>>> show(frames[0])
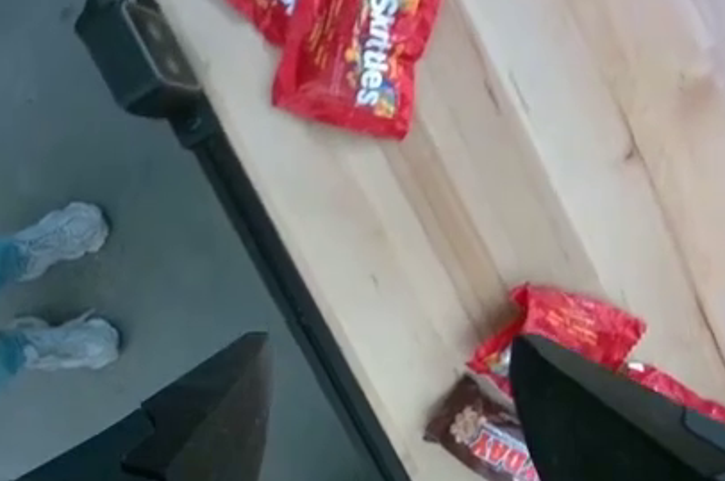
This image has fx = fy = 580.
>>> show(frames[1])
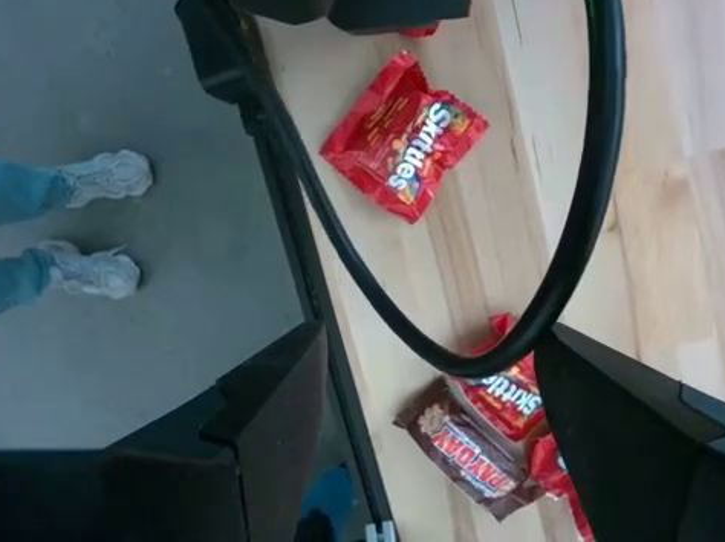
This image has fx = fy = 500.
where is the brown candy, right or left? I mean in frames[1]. Right.
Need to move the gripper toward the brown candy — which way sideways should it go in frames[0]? Right.
